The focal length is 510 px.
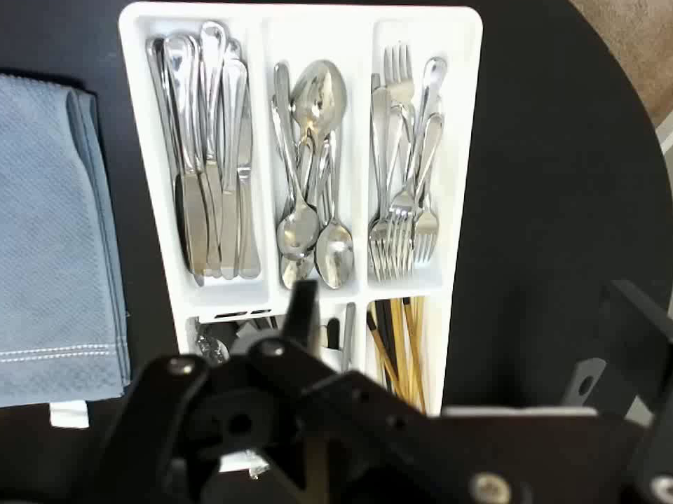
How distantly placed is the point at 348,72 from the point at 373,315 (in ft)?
0.867

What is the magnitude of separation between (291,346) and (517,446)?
0.053 meters

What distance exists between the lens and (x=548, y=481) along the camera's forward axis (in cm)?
7.9

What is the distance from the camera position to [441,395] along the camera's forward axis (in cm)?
60.9

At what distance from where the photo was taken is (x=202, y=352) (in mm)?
553

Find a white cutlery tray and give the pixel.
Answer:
[307,12]

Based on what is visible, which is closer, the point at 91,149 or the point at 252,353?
the point at 252,353

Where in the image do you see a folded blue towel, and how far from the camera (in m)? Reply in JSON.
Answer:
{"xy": [6, 208], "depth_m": 0.476}

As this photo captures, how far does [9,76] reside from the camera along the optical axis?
437 mm

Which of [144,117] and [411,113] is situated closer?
[144,117]

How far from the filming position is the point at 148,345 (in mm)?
573

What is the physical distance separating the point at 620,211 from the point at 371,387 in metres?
0.586

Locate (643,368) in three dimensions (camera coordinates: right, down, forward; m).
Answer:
(0.080, 0.030, 0.130)

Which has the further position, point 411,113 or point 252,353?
point 411,113

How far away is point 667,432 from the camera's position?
0.078 meters

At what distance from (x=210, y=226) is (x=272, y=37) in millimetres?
185

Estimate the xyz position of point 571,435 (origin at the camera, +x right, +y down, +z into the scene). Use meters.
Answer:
(0.042, 0.033, 0.089)

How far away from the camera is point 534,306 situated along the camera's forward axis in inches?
24.51

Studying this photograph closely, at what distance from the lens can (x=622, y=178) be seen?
559mm
